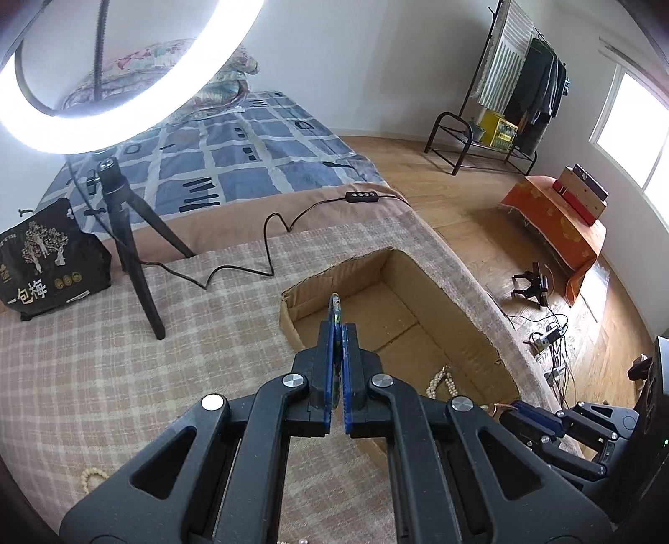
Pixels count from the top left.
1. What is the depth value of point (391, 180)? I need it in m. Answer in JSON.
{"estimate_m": 1.280}
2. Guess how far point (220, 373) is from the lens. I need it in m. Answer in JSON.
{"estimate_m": 0.236}
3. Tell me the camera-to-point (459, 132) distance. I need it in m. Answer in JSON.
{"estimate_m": 1.583}
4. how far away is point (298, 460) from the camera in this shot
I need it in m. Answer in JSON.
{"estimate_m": 0.192}
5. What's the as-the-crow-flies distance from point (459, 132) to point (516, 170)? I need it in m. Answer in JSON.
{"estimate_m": 1.299}
